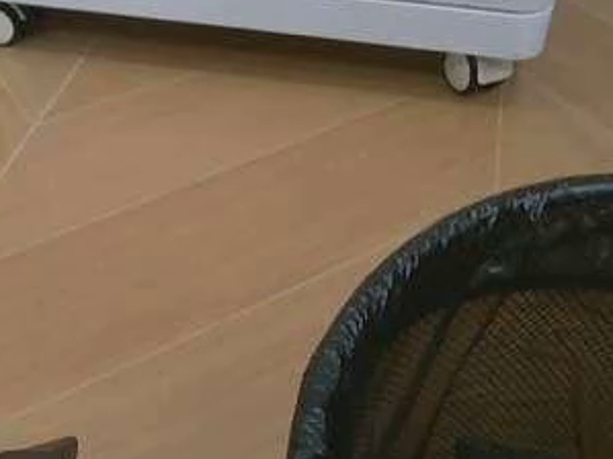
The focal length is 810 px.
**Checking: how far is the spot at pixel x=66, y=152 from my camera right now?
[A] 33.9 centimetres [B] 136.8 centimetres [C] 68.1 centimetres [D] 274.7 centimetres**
[C] 68.1 centimetres

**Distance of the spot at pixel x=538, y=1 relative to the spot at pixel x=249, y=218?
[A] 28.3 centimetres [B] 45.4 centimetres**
[A] 28.3 centimetres

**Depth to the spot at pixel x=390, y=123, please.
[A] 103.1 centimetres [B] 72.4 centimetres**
[B] 72.4 centimetres

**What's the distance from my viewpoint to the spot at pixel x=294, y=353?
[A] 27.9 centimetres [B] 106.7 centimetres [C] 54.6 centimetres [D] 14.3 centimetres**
[C] 54.6 centimetres

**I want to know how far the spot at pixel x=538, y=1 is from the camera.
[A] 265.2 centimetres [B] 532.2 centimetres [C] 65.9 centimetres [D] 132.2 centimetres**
[C] 65.9 centimetres

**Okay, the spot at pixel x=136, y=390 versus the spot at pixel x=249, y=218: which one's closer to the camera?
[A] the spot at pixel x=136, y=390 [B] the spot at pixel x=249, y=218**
[A] the spot at pixel x=136, y=390

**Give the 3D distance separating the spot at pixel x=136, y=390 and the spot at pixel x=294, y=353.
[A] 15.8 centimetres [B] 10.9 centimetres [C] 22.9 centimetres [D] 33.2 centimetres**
[B] 10.9 centimetres

